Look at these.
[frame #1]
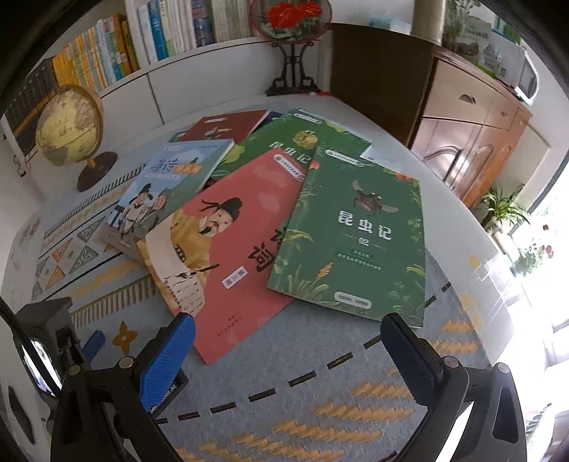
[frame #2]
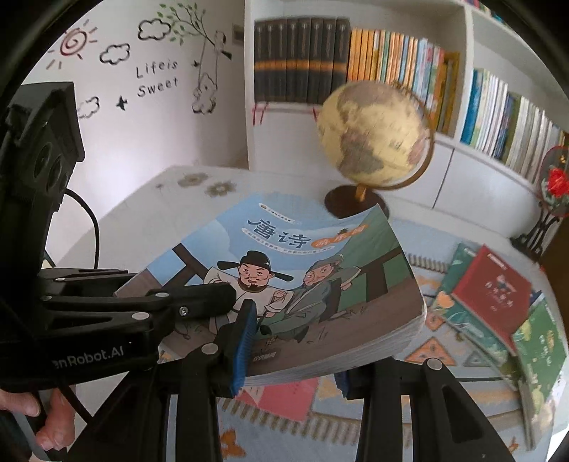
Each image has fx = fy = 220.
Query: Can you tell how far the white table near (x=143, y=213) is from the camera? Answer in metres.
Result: 0.418 meters
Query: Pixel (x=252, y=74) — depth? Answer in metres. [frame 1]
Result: 0.450 meters
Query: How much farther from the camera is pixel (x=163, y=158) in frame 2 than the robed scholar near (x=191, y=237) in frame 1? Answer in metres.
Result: 1.191 meters
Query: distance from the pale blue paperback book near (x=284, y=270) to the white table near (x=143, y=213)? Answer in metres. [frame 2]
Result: 0.430 meters
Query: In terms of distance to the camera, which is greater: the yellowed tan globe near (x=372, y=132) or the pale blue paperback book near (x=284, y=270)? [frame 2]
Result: The yellowed tan globe
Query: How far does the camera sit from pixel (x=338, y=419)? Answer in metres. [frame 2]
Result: 0.167 meters
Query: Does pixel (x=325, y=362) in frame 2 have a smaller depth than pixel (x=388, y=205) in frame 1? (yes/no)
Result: Yes
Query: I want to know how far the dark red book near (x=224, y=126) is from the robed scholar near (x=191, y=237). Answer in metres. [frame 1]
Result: 0.262 meters
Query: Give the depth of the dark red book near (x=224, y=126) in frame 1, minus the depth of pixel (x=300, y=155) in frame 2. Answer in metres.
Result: -0.134 meters
